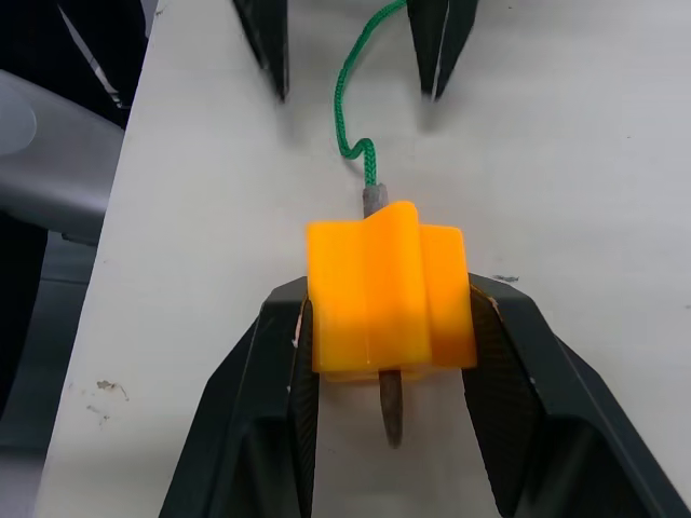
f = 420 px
Where along the depth axis is the orange-yellow block at (387, 274), counting from the camera (mm)? Answer in JSON.
Answer:
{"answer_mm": 79}
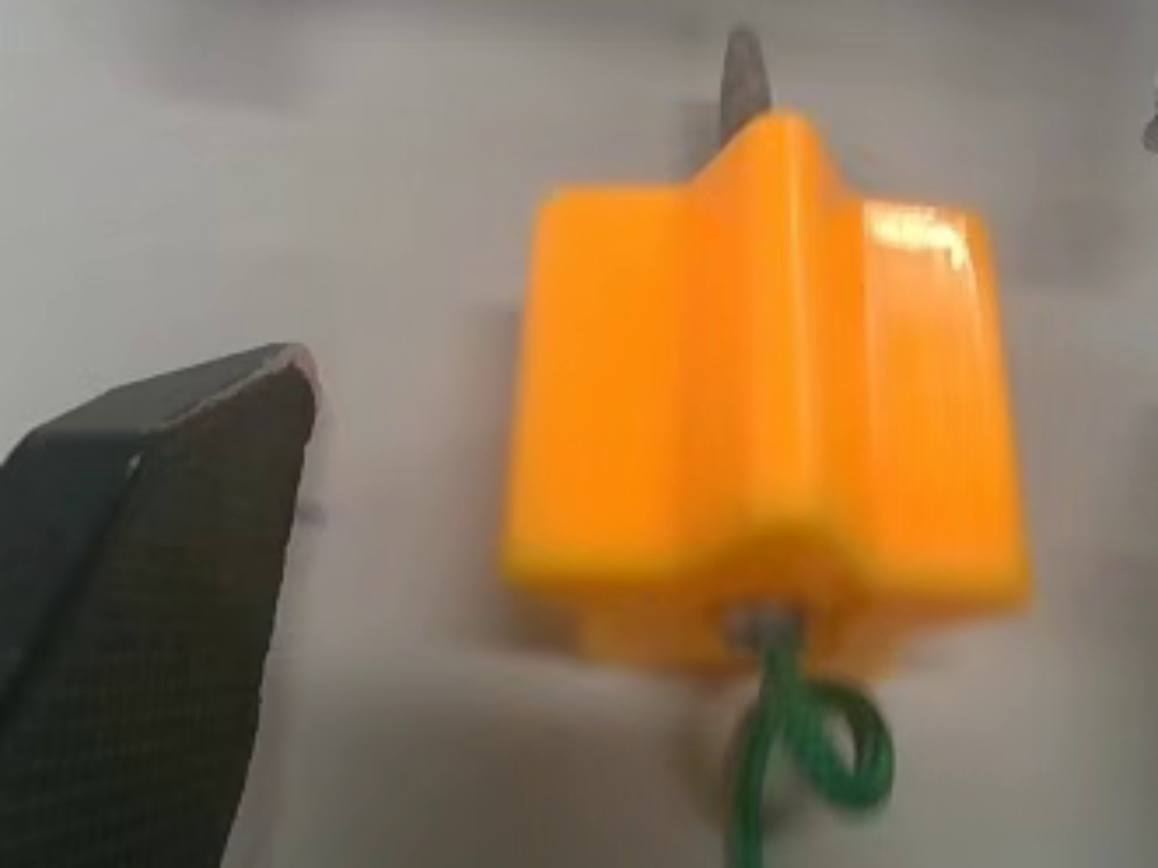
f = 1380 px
Where along the depth axis is the orange-yellow block at (760, 379), counting from the camera (mm)? Answer in JSON.
Answer:
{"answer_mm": 82}
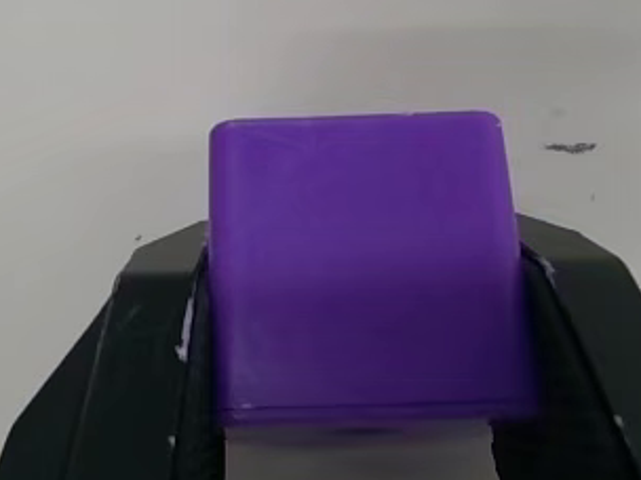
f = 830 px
Where along the depth axis is the purple block at (363, 249), counting from the camera (mm)? Answer in JSON.
Answer:
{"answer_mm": 77}
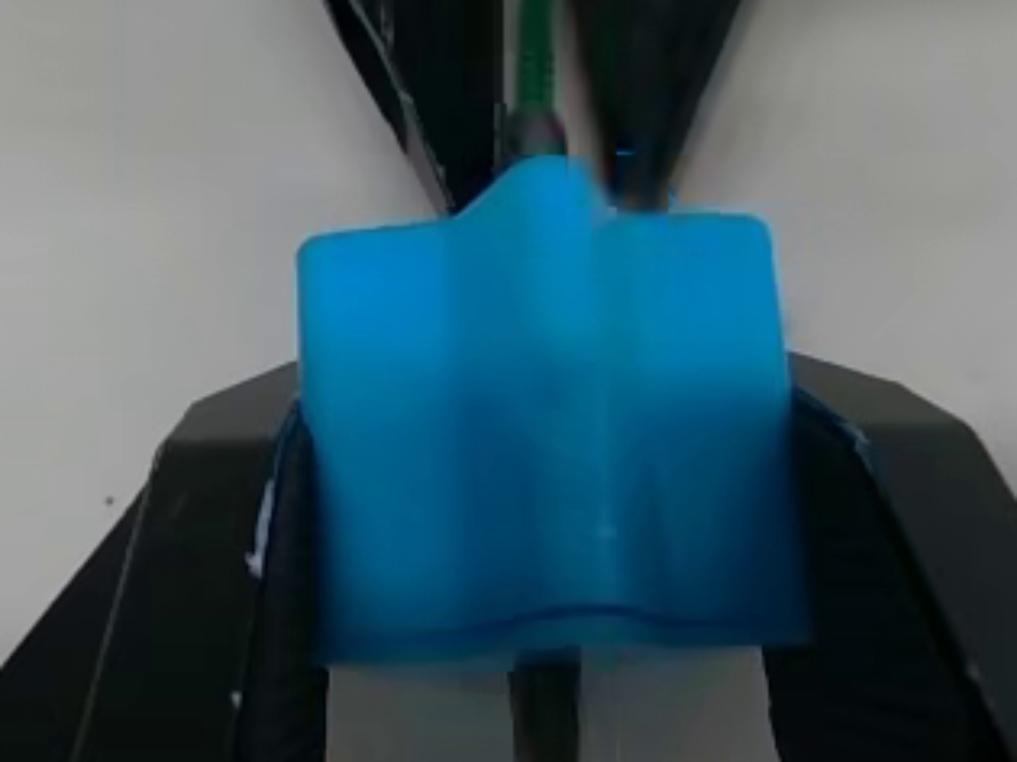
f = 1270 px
Where along the depth axis is the light blue block at (544, 372), counting from the camera (mm)? Answer in JSON.
Answer:
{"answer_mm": 76}
